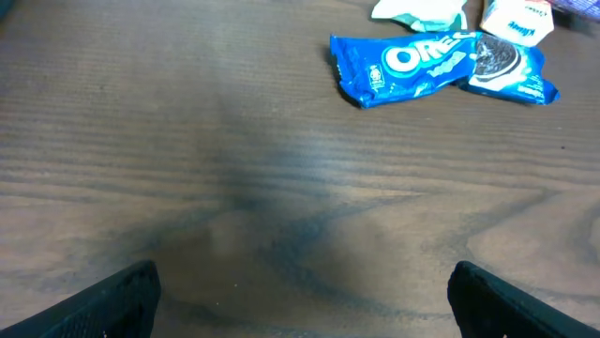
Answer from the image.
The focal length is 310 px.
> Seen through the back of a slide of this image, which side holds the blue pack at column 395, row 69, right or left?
Left
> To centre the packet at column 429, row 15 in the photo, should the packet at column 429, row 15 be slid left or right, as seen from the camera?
Left
